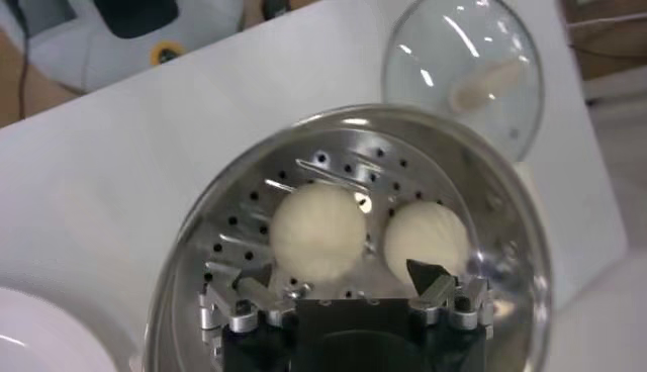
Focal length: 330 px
Which is at less depth: the surface at (604, 141) or the perforated tray at pixel (244, 216)? Answer in JSON.
=> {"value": "perforated tray at pixel (244, 216)"}
Which is closest to the camera between the cover at pixel (460, 71) and the surface at (338, 183)? Answer in JSON.
=> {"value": "surface at (338, 183)"}
What depth would a depth sensor at the camera report for the surface at (369, 109) in millimetres? Answer in JSON.
=> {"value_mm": 209}
At what distance from the camera does the surface at (331, 73) appear in millimetres? Answer in JSON.
=> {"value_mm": 435}
